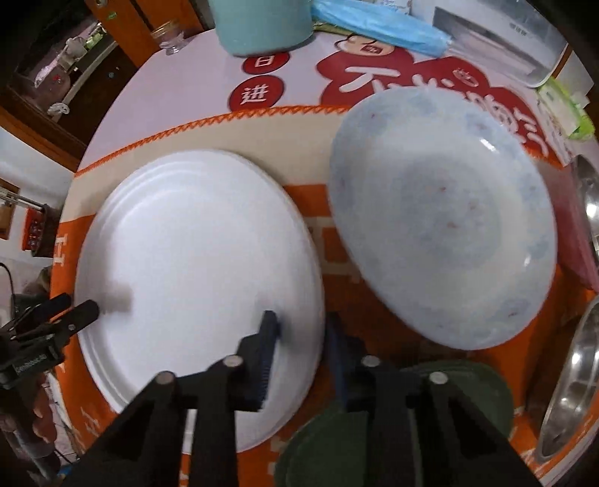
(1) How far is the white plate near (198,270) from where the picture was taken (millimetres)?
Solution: 140
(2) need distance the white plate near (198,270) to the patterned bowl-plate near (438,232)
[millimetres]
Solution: 156
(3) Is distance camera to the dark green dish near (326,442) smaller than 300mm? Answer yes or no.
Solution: yes
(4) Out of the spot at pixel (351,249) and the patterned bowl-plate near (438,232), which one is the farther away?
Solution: patterned bowl-plate near (438,232)
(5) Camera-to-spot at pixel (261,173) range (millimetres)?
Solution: 132
